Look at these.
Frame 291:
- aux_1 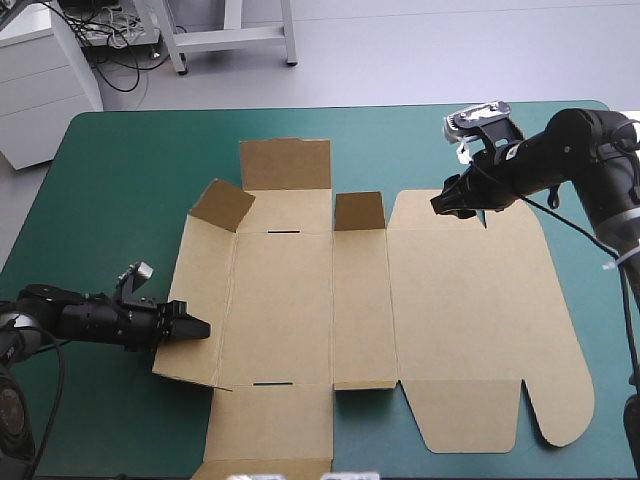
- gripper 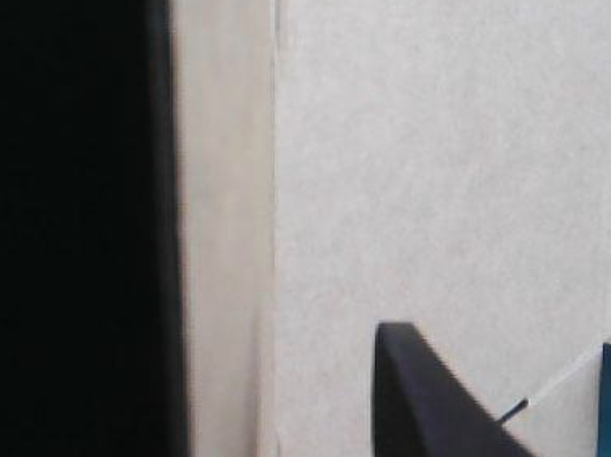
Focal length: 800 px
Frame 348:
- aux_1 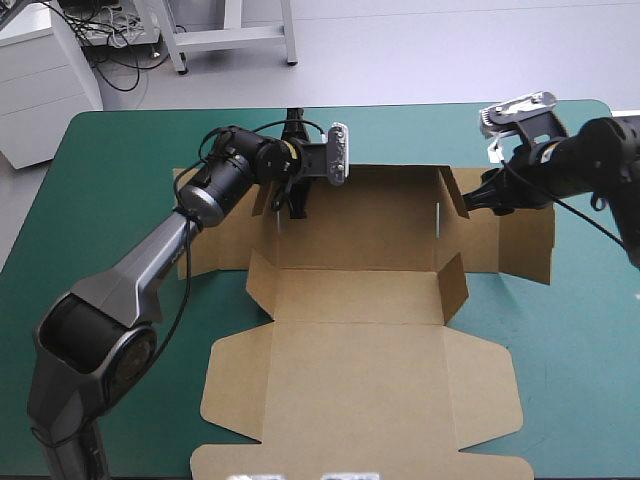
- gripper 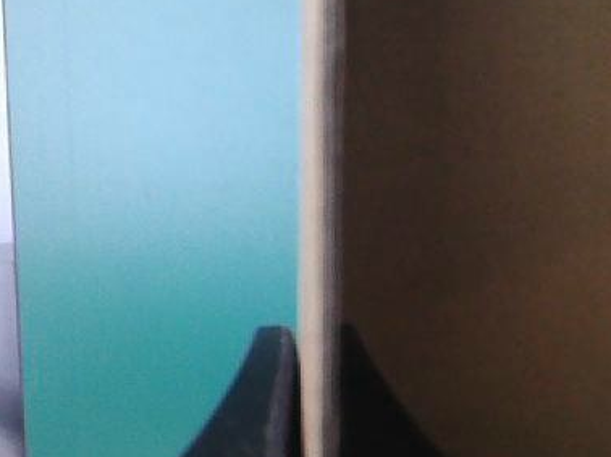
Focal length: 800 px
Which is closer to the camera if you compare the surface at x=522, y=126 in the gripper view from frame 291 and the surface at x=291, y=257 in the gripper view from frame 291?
the surface at x=291, y=257 in the gripper view from frame 291
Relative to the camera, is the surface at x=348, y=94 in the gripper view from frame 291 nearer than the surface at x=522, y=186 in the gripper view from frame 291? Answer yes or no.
yes
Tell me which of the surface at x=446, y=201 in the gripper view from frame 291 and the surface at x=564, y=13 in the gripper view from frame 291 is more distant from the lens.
the surface at x=564, y=13 in the gripper view from frame 291
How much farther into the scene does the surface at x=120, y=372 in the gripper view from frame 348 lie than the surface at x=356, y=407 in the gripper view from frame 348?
approx. 30.1 centimeters
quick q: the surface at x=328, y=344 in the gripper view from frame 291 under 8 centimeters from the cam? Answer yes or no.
no
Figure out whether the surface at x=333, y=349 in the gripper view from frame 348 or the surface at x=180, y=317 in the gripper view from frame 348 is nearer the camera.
the surface at x=333, y=349 in the gripper view from frame 348
